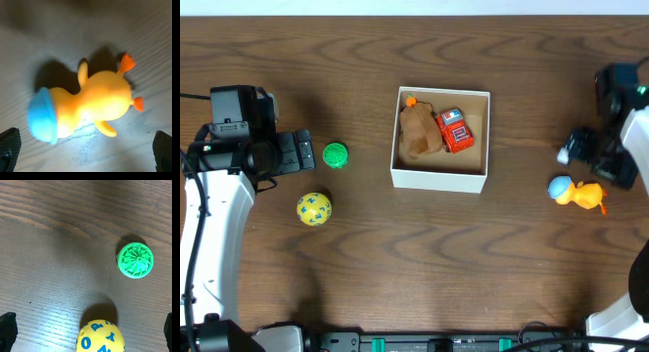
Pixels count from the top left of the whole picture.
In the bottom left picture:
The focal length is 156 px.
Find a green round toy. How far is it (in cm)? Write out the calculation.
Pixel: (136, 260)
Edges: (122, 247), (148, 273)
Span in the image = √((148 − 122)² + (273 − 247)²) = 37 px
Actual span ≈ 5.2 cm
Depth = focal length × actual span ÷ span in the image = 156 × 5.2 ÷ 37 = 21.9 cm
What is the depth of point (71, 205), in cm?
24.1
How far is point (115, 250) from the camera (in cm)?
24.6
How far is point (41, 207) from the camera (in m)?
0.239
